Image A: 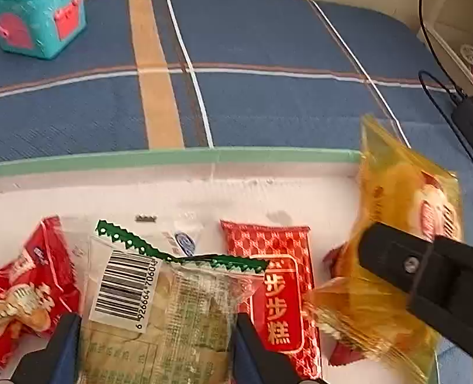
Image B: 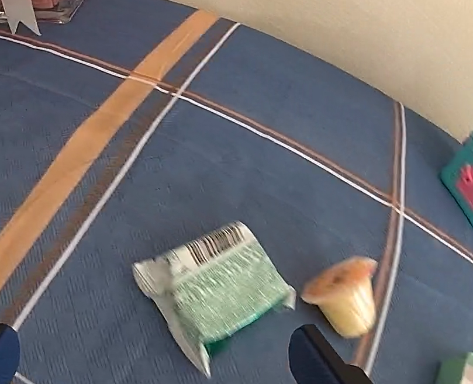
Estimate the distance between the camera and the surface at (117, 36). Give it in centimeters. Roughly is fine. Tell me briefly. Estimated at 30 centimeters.
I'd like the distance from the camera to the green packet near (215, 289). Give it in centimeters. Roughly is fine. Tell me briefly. Looks like 18 centimeters.
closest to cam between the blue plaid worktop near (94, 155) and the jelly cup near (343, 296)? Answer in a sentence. I'd say the jelly cup.
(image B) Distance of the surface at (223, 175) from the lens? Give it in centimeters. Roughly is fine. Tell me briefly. 24 centimeters or so.
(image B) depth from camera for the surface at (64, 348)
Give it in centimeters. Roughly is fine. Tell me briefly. Depth: 16 centimeters.
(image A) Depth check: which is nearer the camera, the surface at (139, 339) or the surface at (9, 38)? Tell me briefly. The surface at (139, 339).
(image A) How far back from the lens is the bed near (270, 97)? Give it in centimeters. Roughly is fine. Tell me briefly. Estimated at 31 centimeters.
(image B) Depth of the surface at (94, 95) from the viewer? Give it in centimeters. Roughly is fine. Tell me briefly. 25 centimeters, roughly.
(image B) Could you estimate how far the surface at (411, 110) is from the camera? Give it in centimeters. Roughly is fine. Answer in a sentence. I'd say 38 centimeters.
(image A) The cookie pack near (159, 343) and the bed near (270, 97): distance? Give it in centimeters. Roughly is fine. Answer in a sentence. It's about 25 centimeters.
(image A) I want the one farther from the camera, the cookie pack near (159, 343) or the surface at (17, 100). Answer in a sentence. The surface at (17, 100) is more distant.
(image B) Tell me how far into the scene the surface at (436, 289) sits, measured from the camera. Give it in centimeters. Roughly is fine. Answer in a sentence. I'd say 25 centimeters.
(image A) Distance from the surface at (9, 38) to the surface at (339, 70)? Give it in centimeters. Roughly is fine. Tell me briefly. Around 34 centimeters, point to point.
